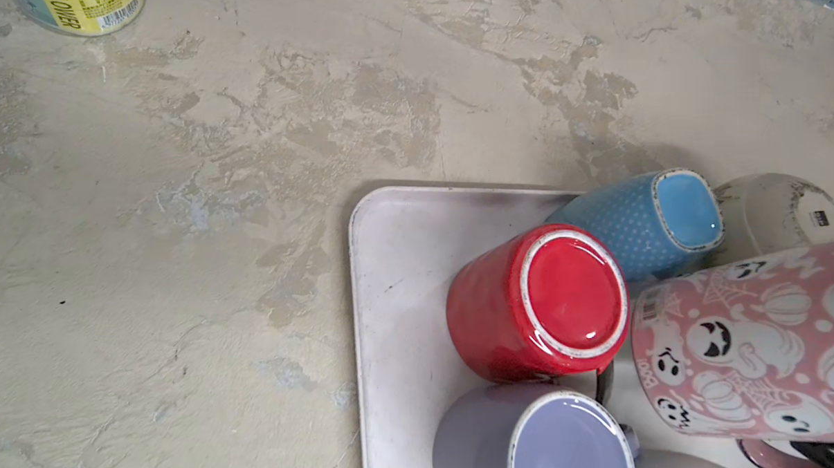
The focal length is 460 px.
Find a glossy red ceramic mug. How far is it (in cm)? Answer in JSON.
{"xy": [535, 305], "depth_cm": 25.5}
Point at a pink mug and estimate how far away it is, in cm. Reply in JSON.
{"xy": [808, 345], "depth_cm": 20.1}
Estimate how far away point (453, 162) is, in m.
0.371
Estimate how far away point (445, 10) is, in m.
0.414
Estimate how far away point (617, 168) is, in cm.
41.8
